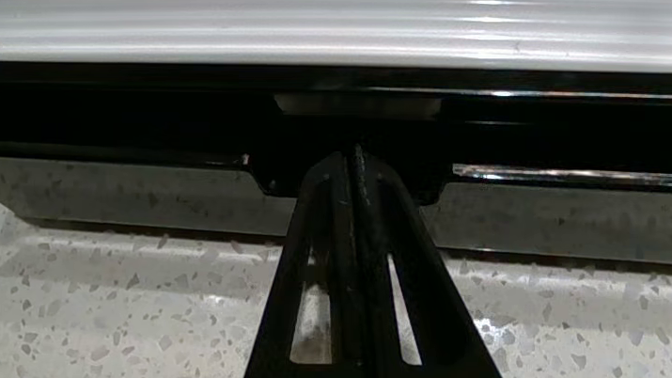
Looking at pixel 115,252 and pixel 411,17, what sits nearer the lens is pixel 411,17.
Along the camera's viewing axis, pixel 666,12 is 137 mm out.
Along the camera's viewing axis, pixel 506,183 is 135 mm out.
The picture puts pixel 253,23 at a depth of 144 mm.
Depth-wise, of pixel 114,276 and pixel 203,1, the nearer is pixel 203,1.
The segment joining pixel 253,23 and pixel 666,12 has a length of 91 mm.
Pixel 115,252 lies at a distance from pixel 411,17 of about 118 mm.
